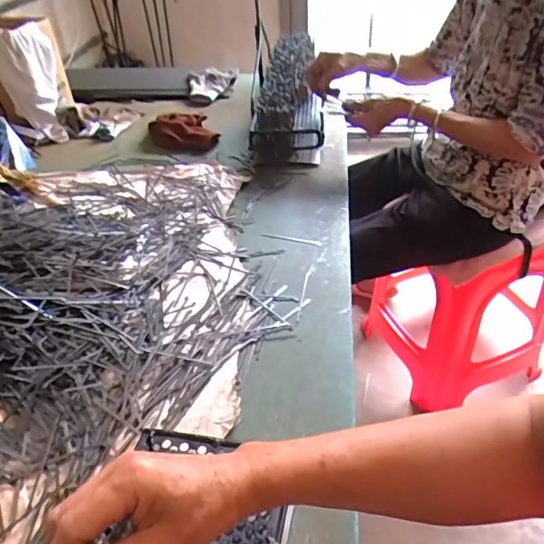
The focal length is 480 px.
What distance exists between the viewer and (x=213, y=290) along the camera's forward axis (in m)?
0.743

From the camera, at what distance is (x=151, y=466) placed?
28.4cm

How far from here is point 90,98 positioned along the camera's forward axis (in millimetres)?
1505

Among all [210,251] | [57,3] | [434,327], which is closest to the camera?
[210,251]

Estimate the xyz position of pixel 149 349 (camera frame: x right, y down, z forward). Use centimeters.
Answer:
(-16.3, 10.4, 64.0)

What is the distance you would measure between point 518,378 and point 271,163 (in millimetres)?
909

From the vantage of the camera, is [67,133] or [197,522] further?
[67,133]

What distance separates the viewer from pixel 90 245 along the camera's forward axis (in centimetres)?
79.1

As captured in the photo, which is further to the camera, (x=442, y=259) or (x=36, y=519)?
(x=442, y=259)

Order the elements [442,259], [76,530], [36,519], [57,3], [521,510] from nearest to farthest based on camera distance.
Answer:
[76,530], [521,510], [36,519], [442,259], [57,3]

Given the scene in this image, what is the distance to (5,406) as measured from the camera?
58.3 centimetres

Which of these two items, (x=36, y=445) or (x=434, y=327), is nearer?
(x=36, y=445)

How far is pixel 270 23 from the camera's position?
87.69 inches

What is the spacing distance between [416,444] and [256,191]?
71.8cm

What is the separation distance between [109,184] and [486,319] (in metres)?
1.124

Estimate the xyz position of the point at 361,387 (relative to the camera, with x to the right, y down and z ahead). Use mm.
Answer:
(255, 329, 1362)

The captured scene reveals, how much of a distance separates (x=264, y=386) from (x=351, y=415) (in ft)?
0.361

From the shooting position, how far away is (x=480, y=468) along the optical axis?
32.0 centimetres

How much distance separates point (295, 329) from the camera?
66.5cm

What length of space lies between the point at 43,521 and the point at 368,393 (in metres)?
0.988

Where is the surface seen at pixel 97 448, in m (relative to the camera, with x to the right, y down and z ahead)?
(-0.193, 0.196, 0.532)

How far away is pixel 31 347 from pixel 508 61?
87.2 cm

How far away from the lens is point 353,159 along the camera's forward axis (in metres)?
2.181
